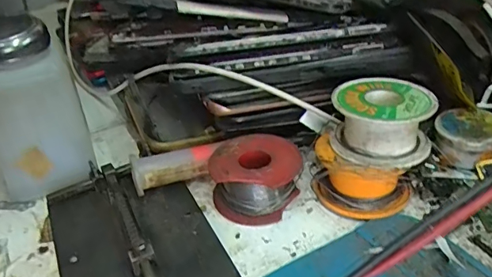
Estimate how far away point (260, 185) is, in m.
0.26
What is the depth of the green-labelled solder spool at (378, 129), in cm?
25.7
